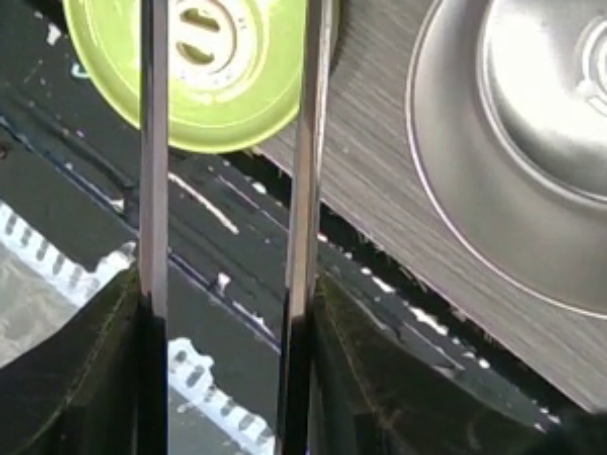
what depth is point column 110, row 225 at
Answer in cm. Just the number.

36.6

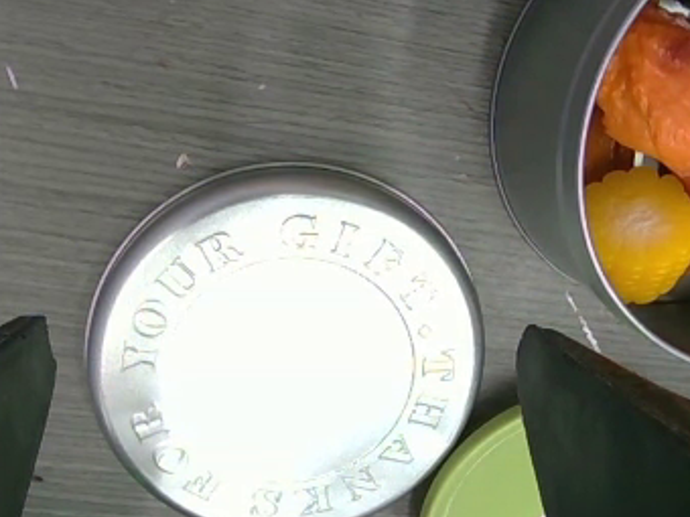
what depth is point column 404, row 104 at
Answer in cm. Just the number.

25.3

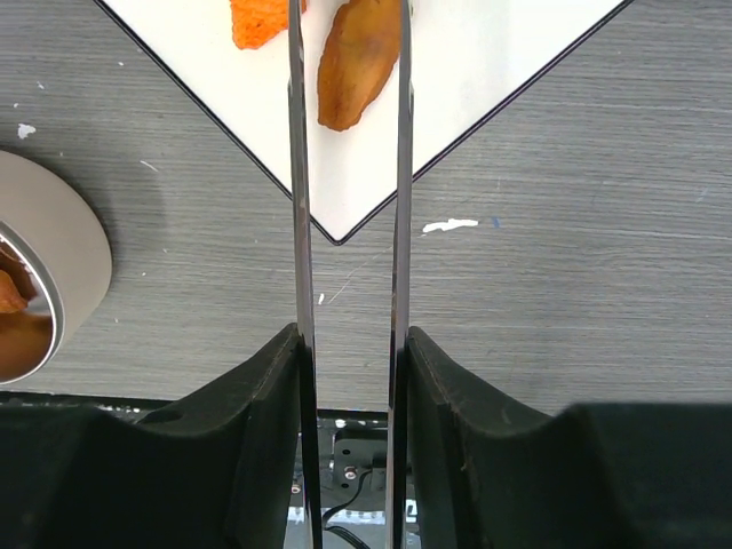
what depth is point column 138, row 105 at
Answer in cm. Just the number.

22.9

